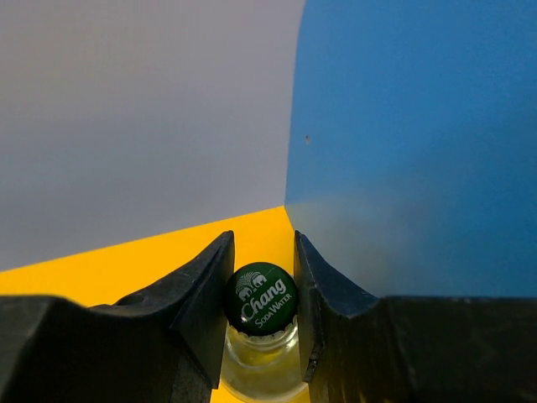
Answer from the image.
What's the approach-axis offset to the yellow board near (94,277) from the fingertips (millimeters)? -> 53
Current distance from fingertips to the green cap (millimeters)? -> 39
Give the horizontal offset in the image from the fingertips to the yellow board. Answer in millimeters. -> 159 to the left
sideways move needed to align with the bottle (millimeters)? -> 1 to the left
